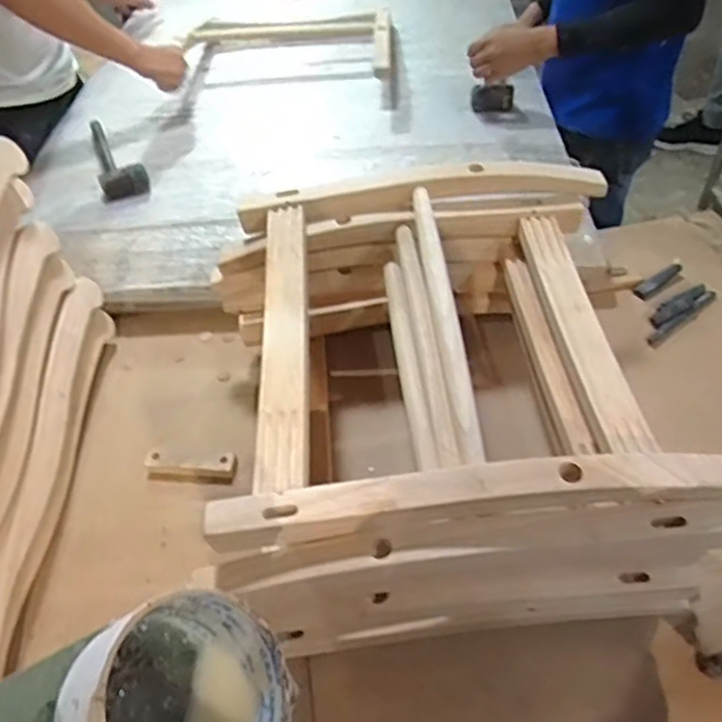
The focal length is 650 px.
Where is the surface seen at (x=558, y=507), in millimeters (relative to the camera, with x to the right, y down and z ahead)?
(157, 117, 512)

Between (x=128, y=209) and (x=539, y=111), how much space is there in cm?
80.5

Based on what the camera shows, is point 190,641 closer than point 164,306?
Yes

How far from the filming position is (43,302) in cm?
84.0

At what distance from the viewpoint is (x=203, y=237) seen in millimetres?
1056

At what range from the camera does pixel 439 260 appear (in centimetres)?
68.6

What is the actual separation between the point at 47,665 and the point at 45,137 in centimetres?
148.3

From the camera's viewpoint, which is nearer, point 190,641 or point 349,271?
point 190,641

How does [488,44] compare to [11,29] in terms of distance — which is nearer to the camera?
[488,44]

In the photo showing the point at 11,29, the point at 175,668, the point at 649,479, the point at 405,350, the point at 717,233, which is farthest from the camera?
the point at 11,29

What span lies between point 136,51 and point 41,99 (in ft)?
1.254

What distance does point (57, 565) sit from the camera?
0.762 metres

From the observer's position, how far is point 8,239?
79.6cm

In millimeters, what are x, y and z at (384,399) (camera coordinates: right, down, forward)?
(33, 53, 891)

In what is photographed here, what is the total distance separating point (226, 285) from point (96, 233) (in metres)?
0.393

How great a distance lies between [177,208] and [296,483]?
2.418ft

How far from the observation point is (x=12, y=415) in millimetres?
727

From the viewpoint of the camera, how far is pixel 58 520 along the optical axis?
78.7 cm

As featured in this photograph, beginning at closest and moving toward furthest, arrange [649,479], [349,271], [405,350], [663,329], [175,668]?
1. [175,668]
2. [649,479]
3. [405,350]
4. [349,271]
5. [663,329]

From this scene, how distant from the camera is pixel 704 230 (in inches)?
44.29

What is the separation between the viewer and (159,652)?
0.301 metres

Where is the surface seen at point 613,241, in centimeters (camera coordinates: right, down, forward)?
(40.2, -19.0, 102.6)

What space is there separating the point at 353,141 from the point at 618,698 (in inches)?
39.19
